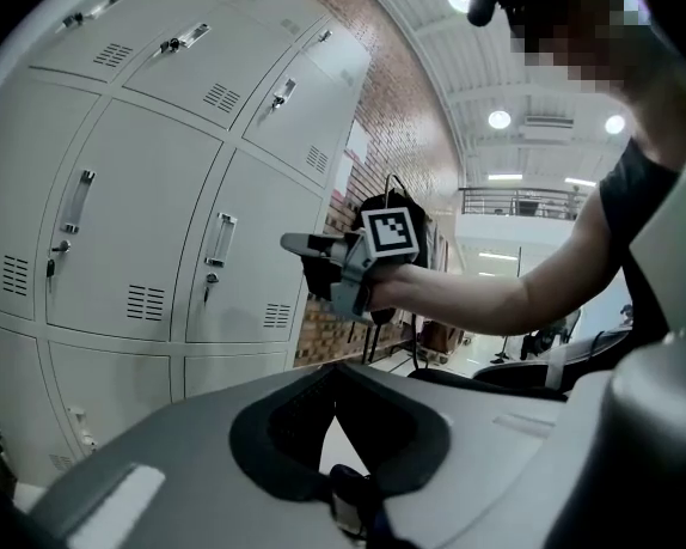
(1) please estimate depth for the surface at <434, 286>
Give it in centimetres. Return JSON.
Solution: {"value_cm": 22.2}
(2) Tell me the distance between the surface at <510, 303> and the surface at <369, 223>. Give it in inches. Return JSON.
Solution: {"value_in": 8.8}
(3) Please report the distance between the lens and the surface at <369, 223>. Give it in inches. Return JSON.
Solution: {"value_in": 8.4}
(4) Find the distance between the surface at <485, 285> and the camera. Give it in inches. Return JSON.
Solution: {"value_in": 8.4}
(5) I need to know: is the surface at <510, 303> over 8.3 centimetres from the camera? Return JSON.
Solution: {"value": true}
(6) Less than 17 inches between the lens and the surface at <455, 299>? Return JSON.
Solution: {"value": true}
